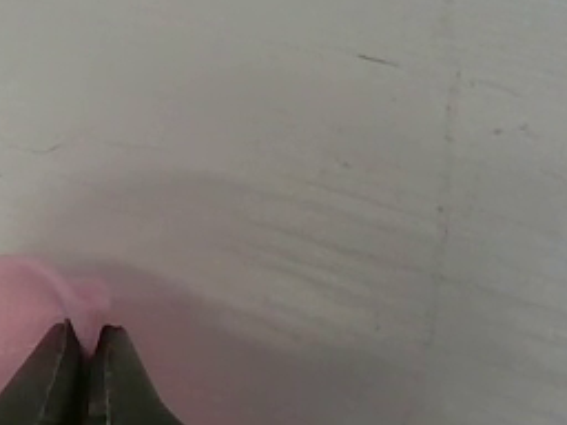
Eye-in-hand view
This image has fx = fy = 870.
**Work out how far the point at 291,335 is from the camera's viewpoint. A rough figure will do.**
The point at 291,335 has a depth from the camera of 0.18 m.

**what's the real distance the point at 125,311 to the point at 291,335
A rough figure will do.**
Taking depth into account, the point at 125,311 and the point at 291,335 are 0.04 m apart.

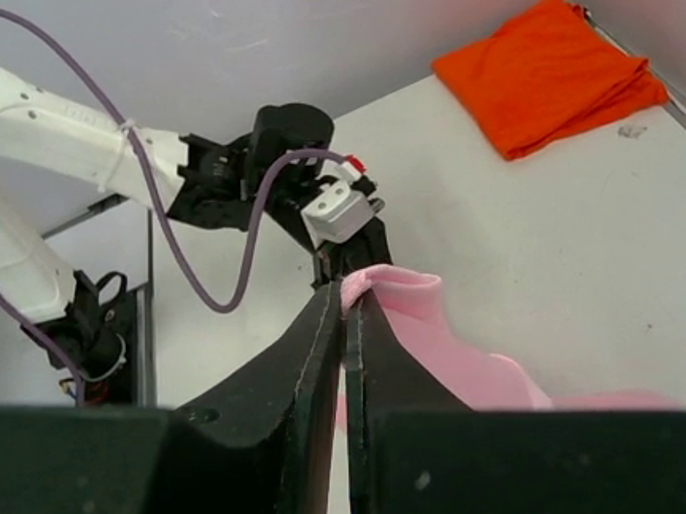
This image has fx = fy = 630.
**Work out how far the point at 561,202 is from the camera's viewpoint. A rough figure will do.**
The point at 561,202 has a depth from the camera of 0.71 m.

**what's the real distance the point at 239,116 to the point at 121,397
A rough figure will do.**
Taking depth into account, the point at 239,116 and the point at 121,397 are 0.44 m apart.

